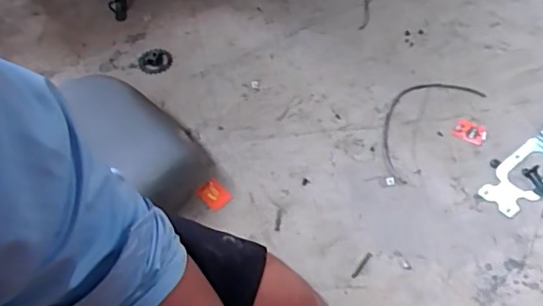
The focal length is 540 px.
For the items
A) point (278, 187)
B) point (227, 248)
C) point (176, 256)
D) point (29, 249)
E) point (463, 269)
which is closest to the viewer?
point (29, 249)

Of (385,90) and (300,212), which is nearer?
(300,212)

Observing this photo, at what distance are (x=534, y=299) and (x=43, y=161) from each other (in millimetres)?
964

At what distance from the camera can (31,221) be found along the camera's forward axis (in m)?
0.282

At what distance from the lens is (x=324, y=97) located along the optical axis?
4.213 ft

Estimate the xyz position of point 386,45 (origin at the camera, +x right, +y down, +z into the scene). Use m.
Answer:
(0.292, -0.273, 1.374)

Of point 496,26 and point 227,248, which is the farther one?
point 496,26

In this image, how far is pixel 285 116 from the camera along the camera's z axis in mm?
1237

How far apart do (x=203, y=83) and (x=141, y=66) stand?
0.526 feet

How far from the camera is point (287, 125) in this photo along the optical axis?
1223 millimetres

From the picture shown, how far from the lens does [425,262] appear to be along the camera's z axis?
3.384 feet

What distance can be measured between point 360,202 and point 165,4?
0.756m

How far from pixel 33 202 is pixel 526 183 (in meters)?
1.067

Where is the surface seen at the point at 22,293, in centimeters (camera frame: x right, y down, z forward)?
(-14.9, 8.4, 32.4)

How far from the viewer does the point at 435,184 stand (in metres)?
1.137

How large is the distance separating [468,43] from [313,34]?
0.386 metres

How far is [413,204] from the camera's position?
1108 mm

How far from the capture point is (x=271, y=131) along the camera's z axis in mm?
1210

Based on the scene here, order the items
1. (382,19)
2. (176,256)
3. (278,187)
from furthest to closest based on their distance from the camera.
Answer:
(382,19) > (278,187) > (176,256)

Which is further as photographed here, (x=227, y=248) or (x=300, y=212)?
(x=300, y=212)

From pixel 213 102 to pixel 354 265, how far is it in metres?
0.487

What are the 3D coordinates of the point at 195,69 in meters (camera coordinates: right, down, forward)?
(-0.186, -0.204, 1.321)

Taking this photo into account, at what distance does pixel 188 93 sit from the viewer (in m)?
1.268
